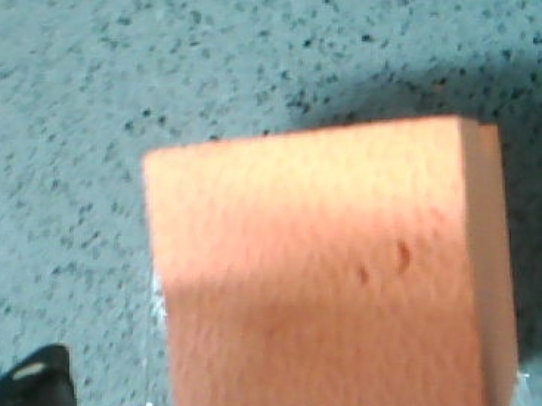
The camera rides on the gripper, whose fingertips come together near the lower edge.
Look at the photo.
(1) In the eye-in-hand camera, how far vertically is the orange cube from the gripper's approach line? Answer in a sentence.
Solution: In the gripper frame, the vertical correction needed to align with the orange cube is 16 mm up.
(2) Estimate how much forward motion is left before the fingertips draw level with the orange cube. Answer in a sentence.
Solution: Depth-wise, along the approach, the orange cube lies in front of the fingers by 16 mm.
